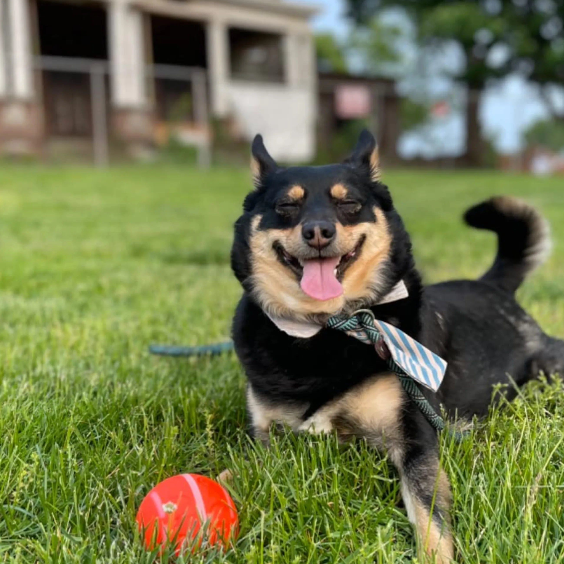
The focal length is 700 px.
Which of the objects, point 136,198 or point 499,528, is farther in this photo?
point 136,198

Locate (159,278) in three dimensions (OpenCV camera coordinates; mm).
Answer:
(-972, -30, 5541)

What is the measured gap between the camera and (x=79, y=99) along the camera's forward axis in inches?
909

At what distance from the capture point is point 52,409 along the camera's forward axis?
2365mm

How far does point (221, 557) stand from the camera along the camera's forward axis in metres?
1.62

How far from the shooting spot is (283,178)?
2479 mm

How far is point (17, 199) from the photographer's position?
10790 millimetres

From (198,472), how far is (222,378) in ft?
2.69

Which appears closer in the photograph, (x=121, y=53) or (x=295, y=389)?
(x=295, y=389)

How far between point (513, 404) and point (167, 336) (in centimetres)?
196

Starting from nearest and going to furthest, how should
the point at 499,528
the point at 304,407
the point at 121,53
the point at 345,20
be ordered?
1. the point at 499,528
2. the point at 304,407
3. the point at 121,53
4. the point at 345,20

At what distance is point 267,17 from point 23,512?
24.7 meters

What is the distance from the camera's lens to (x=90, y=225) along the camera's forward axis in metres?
8.68

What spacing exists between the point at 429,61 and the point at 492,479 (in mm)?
36350

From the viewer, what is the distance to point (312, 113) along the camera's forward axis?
24.8 m

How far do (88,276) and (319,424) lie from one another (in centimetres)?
383

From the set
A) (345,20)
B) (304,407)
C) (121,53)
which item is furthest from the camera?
(345,20)

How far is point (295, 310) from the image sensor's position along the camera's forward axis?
2331 mm

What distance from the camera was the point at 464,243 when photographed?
706 cm

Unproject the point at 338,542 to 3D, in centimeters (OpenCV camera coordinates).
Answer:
(14, 64, 169)

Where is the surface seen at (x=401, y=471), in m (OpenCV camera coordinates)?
(0.34, 0.54, 1.98)

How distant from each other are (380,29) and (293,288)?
150 feet

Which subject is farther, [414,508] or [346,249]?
[346,249]
